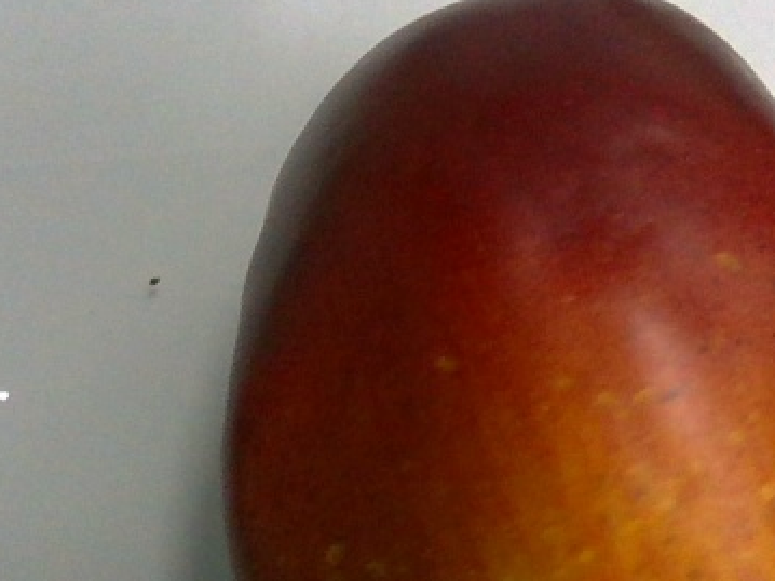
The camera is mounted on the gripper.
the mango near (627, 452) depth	5.8 centimeters
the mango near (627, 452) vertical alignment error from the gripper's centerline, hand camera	3.4 centimeters up
